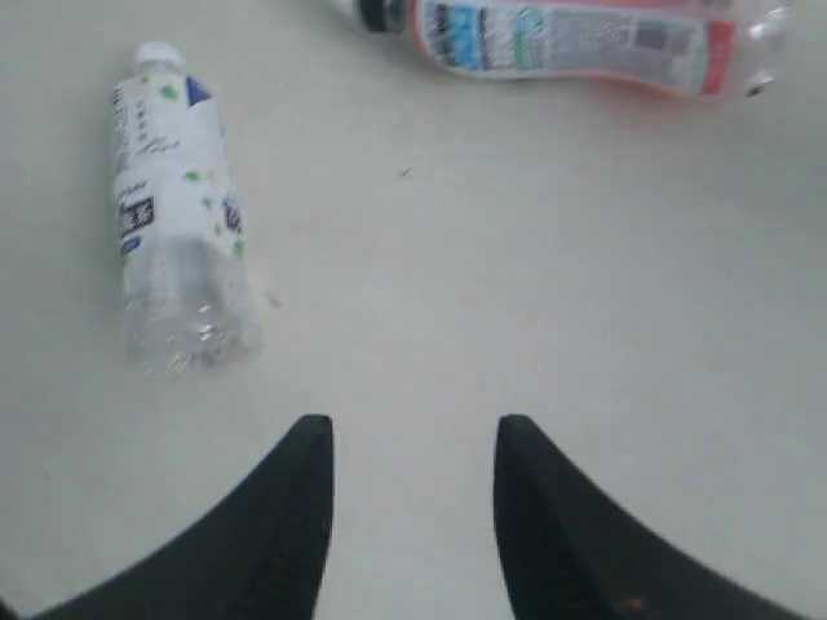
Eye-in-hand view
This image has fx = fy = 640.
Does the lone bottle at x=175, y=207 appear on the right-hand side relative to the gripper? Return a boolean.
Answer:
false
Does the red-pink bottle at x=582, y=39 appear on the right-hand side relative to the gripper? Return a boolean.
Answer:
true
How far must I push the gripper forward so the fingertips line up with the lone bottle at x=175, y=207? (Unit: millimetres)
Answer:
Close to 222mm.
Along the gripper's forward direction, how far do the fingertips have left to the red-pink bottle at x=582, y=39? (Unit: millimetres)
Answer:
About 223mm, forward only.
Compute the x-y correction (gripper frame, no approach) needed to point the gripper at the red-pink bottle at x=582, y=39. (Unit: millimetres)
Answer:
Move 84mm right and 75mm up.
